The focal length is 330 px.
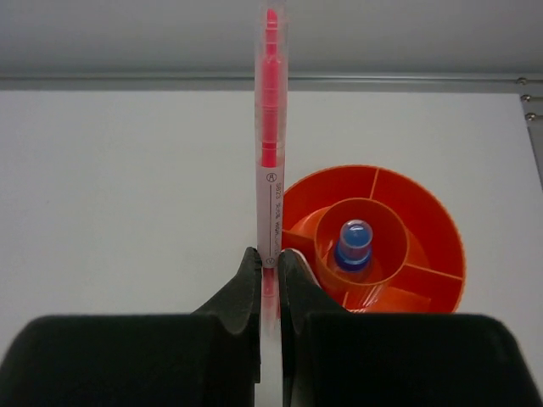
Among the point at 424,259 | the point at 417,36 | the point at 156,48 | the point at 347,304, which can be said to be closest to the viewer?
the point at 347,304

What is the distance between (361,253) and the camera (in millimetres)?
186

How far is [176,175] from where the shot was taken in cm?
40.4

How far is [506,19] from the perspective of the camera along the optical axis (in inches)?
15.30

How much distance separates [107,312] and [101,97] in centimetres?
31.5

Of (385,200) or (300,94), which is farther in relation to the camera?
(300,94)

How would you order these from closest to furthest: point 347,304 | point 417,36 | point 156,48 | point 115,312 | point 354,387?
point 354,387 < point 347,304 < point 115,312 < point 417,36 < point 156,48

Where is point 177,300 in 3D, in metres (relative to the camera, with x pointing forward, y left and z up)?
(0.336, 0.099, -0.096)

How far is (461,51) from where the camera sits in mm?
428

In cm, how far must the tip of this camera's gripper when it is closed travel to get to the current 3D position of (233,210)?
23.0

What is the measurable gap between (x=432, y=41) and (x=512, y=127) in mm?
146

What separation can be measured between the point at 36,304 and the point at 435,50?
56.5 centimetres

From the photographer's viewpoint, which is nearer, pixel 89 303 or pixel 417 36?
pixel 89 303

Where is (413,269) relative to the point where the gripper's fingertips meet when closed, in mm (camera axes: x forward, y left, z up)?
(86, -99, -22)

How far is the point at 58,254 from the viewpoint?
0.377 metres

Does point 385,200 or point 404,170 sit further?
point 404,170

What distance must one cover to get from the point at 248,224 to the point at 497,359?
1.106ft

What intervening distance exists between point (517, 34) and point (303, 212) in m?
0.360

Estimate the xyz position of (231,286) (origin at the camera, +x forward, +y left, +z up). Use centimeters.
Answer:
(10.0, 1.3, -2.4)

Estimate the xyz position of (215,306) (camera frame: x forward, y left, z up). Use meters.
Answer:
(0.084, 0.015, -0.026)

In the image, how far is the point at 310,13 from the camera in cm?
41.4

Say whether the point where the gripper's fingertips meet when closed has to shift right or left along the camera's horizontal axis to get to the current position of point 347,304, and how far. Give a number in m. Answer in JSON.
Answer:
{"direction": "right", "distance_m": 0.056}

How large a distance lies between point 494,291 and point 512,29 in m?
0.316

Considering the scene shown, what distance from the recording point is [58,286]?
0.359 metres

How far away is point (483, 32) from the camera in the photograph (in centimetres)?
40.4

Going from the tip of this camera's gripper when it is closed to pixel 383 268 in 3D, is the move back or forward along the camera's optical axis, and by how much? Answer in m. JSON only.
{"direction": "forward", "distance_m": 0.085}

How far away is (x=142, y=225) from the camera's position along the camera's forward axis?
0.380 metres
